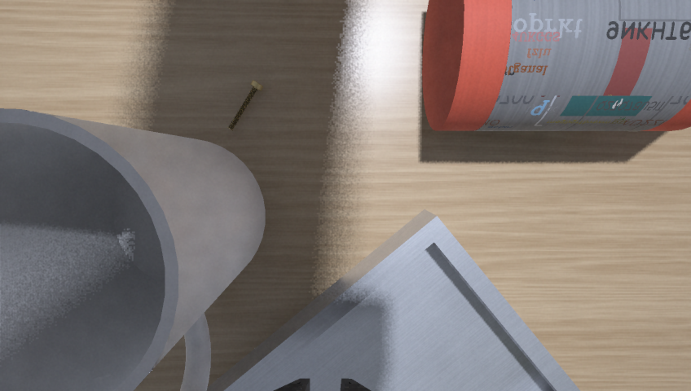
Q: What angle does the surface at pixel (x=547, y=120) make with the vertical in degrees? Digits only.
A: 23
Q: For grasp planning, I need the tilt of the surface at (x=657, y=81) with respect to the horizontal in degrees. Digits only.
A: 36
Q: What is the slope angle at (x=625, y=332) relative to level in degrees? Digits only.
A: 0
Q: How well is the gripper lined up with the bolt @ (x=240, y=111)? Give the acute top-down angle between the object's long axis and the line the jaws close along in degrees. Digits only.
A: 57
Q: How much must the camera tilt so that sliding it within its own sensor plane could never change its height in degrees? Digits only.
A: 5
